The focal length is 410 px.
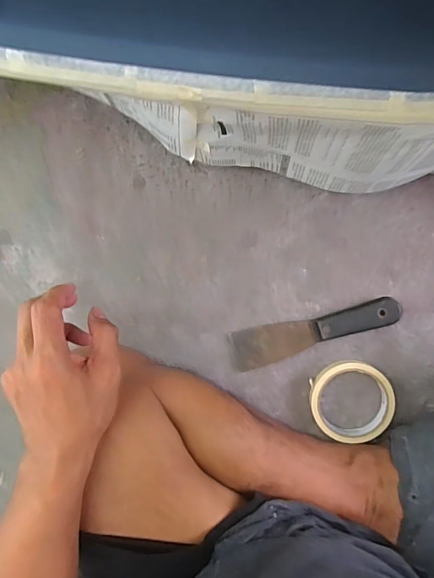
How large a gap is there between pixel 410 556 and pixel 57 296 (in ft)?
1.377

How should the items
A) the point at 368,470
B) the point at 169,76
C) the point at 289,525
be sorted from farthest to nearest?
the point at 368,470, the point at 289,525, the point at 169,76

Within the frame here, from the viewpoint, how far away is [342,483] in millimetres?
436

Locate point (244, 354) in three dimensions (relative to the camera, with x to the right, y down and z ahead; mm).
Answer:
(34, 79, 492)

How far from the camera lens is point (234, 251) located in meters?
0.503

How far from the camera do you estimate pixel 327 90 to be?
28.3cm

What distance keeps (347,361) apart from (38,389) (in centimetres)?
34.0

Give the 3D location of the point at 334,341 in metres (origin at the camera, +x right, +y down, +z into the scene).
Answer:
(0.141, 0.063, 0.490)

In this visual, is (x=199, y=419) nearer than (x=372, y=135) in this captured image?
No

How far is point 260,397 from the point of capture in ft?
1.660

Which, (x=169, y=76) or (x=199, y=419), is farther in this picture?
(x=199, y=419)

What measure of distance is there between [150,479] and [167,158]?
357 mm

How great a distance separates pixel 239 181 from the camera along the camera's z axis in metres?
0.495

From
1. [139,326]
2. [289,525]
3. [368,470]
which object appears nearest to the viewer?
[289,525]

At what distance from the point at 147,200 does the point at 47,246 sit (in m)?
0.141

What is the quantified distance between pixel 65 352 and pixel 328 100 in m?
0.264

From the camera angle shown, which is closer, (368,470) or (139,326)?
(368,470)

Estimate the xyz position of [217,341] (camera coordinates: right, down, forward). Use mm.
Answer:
(1, 65, 501)

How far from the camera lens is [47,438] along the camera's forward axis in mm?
313

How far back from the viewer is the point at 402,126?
30.2 cm

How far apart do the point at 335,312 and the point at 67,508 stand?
1.102ft

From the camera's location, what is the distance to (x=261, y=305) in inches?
19.68

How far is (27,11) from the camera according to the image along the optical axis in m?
0.285
